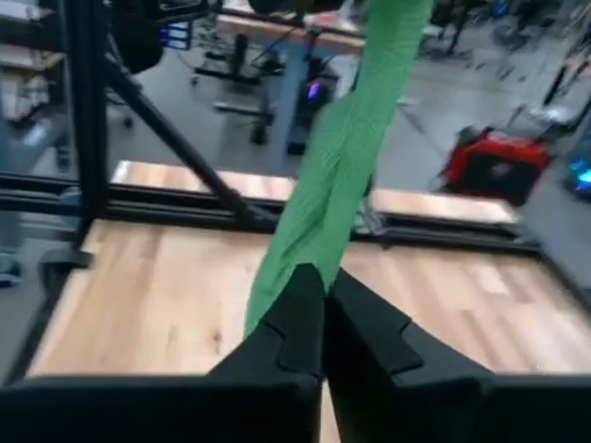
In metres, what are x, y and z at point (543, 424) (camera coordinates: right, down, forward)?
(0.019, 0.016, 0.035)

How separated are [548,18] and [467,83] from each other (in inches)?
39.21

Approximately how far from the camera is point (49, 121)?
1.68 metres

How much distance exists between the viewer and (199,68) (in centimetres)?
345.0

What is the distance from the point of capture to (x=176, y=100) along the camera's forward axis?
10.520 ft

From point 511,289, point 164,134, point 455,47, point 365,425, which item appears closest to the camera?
point 365,425

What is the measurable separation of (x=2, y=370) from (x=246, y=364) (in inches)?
57.15

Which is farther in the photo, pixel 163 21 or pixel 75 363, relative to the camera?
pixel 75 363

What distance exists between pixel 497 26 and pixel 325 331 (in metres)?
5.83

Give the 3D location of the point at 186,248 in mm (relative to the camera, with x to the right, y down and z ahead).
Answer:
(-156, 39, 620)

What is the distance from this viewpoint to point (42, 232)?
1.66m

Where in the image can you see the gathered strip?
[321, 202]

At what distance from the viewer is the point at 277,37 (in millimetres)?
1964

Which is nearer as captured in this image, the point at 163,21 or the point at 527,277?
the point at 163,21

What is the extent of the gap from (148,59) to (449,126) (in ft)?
8.48

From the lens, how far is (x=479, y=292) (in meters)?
0.67

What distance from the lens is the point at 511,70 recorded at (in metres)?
5.06

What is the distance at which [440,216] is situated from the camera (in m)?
0.83

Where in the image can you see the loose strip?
[352,123]
